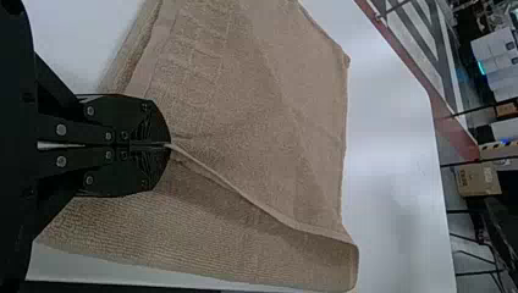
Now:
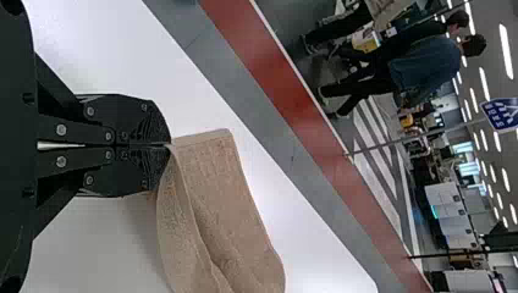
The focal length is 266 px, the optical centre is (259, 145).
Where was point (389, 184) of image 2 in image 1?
[429, 47]
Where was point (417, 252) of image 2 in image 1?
[461, 109]
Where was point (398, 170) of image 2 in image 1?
[440, 30]
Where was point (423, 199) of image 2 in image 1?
[468, 56]
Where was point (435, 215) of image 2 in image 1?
[482, 71]
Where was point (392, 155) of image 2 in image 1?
[432, 13]
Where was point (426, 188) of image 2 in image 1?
[473, 43]
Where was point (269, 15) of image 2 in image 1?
out of view
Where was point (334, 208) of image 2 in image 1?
hidden
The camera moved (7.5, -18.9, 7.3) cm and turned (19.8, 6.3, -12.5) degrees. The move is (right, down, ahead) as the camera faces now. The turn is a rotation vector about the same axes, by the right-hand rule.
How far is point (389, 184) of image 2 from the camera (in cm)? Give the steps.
Same point in image 1: (429, 47)
Lens distortion: small
With the camera's turn undone = (429, 47) rotated by (-19.8, -6.3, 12.5) degrees = (391, 177)
Disparity in y = 177 - 184 = -7 px, too small to triangulate
Depth by eye ≈ 527.3 cm
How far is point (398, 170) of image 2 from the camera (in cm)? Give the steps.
Same point in image 1: (440, 30)
Lens distortion: small
With the camera's turn undone = (440, 30) rotated by (-19.8, -6.3, 12.5) degrees = (400, 165)
Disparity in y = 165 - 170 = -5 px, too small to triangulate
Depth by eye ≈ 658.5 cm
